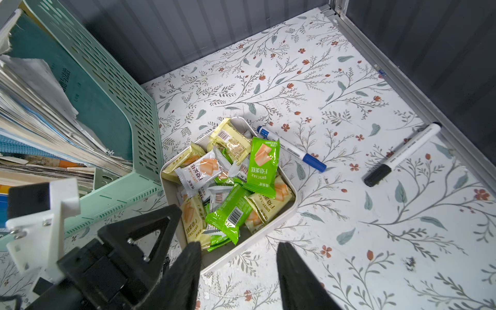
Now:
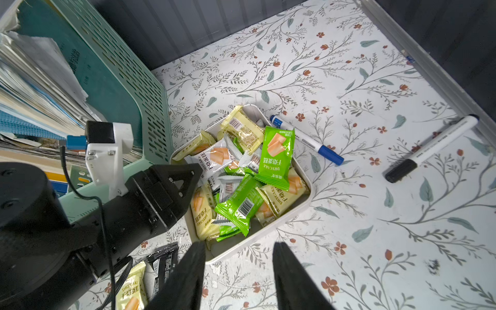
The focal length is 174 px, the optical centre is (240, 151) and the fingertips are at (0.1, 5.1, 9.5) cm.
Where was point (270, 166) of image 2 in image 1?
[258, 175]
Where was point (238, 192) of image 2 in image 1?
[227, 201]
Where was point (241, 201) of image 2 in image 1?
[231, 210]
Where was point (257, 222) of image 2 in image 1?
[247, 230]
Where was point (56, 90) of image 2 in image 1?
[47, 109]
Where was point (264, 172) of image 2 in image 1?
[252, 181]
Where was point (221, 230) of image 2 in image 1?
[211, 240]
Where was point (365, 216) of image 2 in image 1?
[348, 219]
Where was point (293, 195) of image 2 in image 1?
[280, 202]
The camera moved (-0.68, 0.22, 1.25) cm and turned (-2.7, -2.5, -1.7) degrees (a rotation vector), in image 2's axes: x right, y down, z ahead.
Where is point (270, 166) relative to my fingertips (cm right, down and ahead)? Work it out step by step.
Same point in image 1: (258, 175)
Lens distortion: small
Without the rotation = (258, 175) rotated by (2.7, 2.5, 1.7) degrees = (265, 167)
Parallax in x = 265 − 270 = -5 px, too small to triangulate
Depth by eye ≈ 25.5 cm
Right of the camera ≈ 4.4 cm
Down from the camera ≈ 2.0 cm
From the fingertips = (right, down, depth) − fingertips = (4.4, 2.0, 25.5) − (0.1, 5.1, 9.5) = (4.3, -3.1, 16.0) cm
Is that point where the fingertips would close? no
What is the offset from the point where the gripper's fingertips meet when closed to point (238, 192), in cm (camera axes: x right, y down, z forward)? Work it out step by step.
Same point in image 1: (227, 201)
Lens distortion: small
Without the rotation = (227, 201) rotated by (2.7, 2.5, 1.7) degrees = (233, 192)
Parallax in x = 233 − 238 = -5 px, too small to triangulate
Depth by eye ≈ 25.5 cm
Right of the camera ≈ -0.3 cm
Down from the camera ≈ 5.5 cm
From the fingertips = (right, down, depth) − fingertips = (-0.3, 5.5, 25.5) − (0.1, 5.1, 9.5) = (-0.4, 0.4, 16.0) cm
Is that point where the fingertips would close? no
